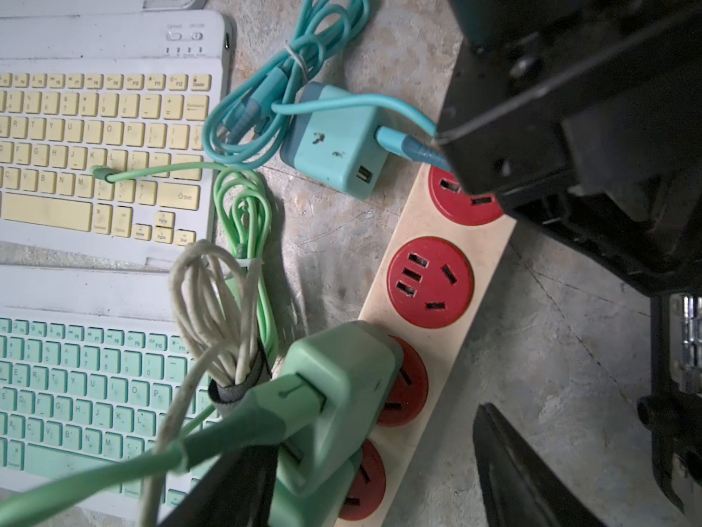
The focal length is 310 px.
To point right at the beige power strip, I need to shift 0.047 m right and 0.030 m up.
The off-center distance of the teal charger block at (331, 148) from the gripper centerline is 0.018 m left.
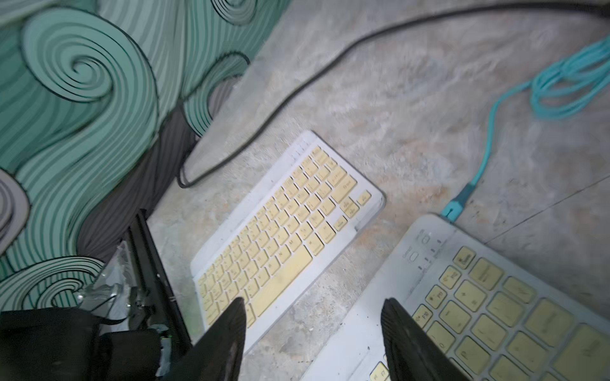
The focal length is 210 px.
The off-center distance of the yellow-keyed keyboard at (299, 226) from the gripper centerline is 0.013 m left.
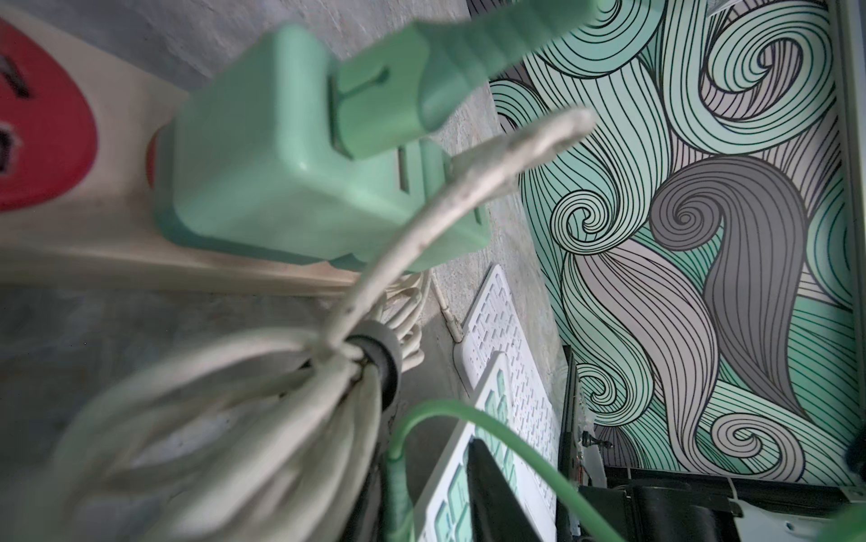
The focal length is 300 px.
The off-center distance of the beige power strip from the gripper centerline is 0.068 m left.
